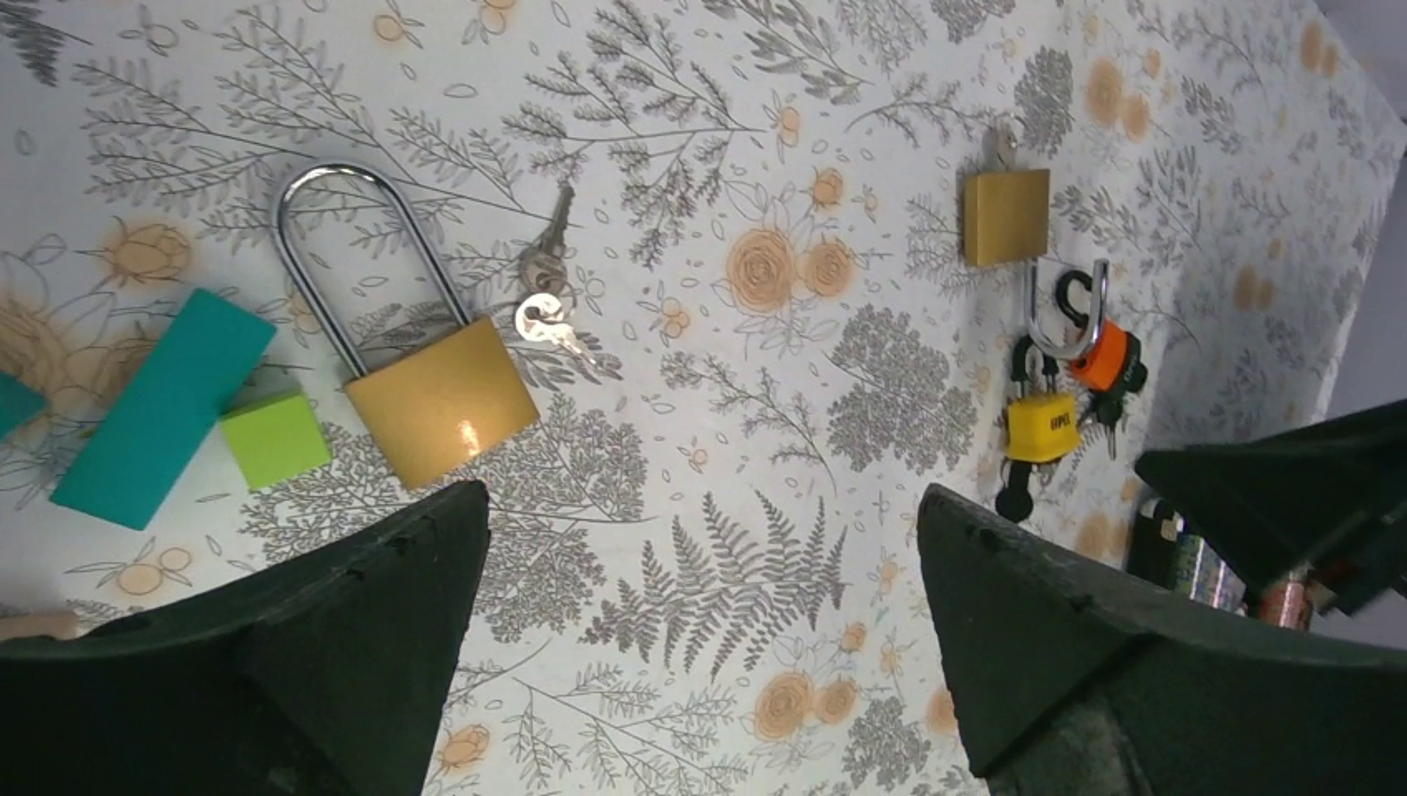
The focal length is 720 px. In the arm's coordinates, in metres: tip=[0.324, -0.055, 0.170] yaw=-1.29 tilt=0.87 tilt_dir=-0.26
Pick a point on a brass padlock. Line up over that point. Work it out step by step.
Brass padlock: at (442, 405)
Going straight down, the gripper lands at: (502, 404)
Gap right in the picture: about -0.023 m
Gap up in the picture: about 0.001 m
Picture right, in the arm's axes = (cos(yaw), sin(yaw)) = (cos(-1.29), sin(-1.29)) = (0.277, -0.961)
Picture up, in the arm's axes = (-sin(yaw), cos(yaw)) = (0.961, 0.277)
Move = gap right * picture right + gap up * picture up = -0.023 * (0.277, -0.961) + 0.001 * (0.961, 0.277) = (-0.005, 0.022) m
New position = tip + move = (0.324, -0.055) + (-0.005, 0.022) = (0.319, -0.033) m
Distance to move = sqrt((-0.005)^2 + 0.022^2) = 0.023 m
Lined up before moving (within 0.02 m)? 0.023 >= 0.02, so no
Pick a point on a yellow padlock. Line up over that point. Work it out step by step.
Yellow padlock: at (1042, 427)
Going straight down, the gripper lands at: (502, 404)
Gap right in the picture: about 0.324 m
Gap up in the picture: about -0.038 m
Picture right, in the arm's axes = (cos(yaw), sin(yaw)) = (cos(-1.29), sin(-1.29)) = (0.277, -0.961)
Picture up, in the arm's axes = (-sin(yaw), cos(yaw)) = (0.961, 0.277)
Move = gap right * picture right + gap up * picture up = 0.324 * (0.277, -0.961) + (-0.038) * (0.961, 0.277) = (0.053, -0.322) m
New position = tip + move = (0.324, -0.055) + (0.053, -0.322) = (0.377, -0.377) m
Distance to move = sqrt(0.053^2 + (-0.322)^2) = 0.326 m
Lined up before moving (within 0.02 m)? 0.326 >= 0.02, so no
